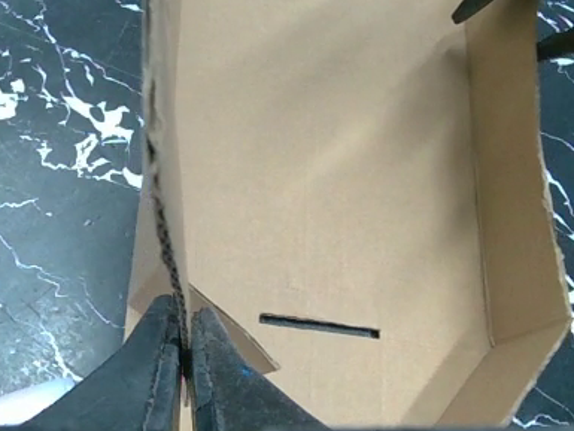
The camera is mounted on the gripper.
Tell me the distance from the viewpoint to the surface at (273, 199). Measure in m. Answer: approx. 0.318 meters
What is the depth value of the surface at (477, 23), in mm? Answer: approx. 384 millimeters
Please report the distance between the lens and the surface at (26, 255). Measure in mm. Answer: approx. 278 millimeters
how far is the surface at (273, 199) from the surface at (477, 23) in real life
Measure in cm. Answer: approx. 16.5 centimeters
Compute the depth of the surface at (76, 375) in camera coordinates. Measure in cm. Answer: approx. 26.7 centimeters
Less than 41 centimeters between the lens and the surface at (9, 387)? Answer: yes
